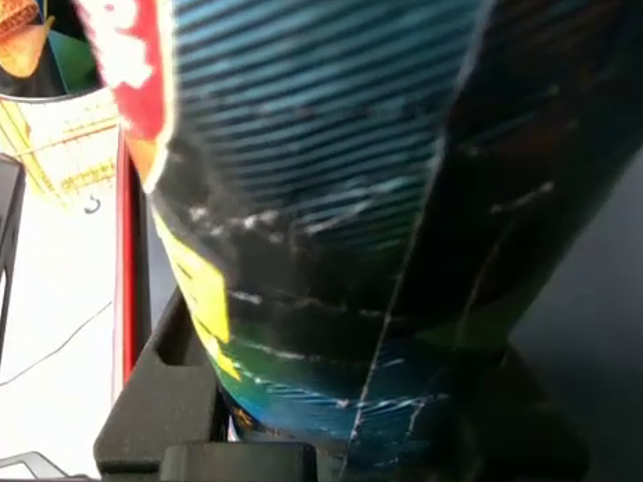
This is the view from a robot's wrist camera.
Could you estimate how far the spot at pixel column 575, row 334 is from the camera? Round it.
Roughly 19 centimeters.

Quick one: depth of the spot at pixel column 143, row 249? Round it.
Roughly 22 centimeters.

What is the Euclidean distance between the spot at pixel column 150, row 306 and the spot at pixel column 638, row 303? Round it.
Roughly 21 centimeters.

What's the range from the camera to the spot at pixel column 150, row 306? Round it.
Roughly 20 centimeters.

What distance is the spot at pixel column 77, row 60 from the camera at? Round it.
Roughly 19 centimeters.

